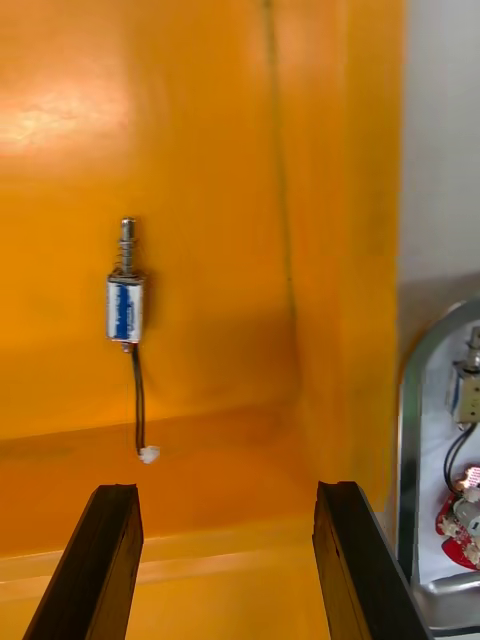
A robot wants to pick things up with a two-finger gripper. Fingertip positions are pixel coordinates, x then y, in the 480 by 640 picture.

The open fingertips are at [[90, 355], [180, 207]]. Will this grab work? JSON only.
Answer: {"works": true}

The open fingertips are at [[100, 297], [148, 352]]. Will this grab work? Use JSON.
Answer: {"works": false, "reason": "slips"}

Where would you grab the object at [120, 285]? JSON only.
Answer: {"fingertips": [[86, 273], [172, 282]]}

